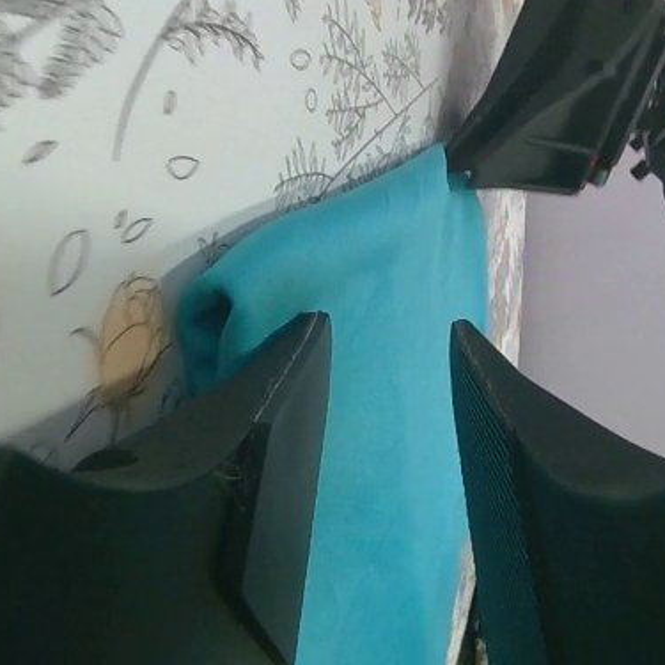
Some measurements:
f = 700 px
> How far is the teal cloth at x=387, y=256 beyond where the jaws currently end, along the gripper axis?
42 mm.
